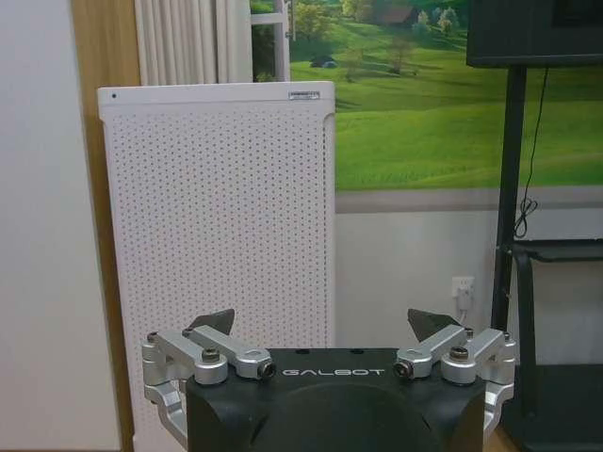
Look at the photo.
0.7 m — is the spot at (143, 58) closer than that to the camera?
Nope
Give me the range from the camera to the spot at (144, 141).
Approximately 0.88 m
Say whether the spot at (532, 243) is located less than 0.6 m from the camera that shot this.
Nope
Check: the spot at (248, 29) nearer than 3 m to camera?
Yep
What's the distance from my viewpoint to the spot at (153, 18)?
Approximately 1.18 m
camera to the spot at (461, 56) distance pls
Approximately 1.29 m
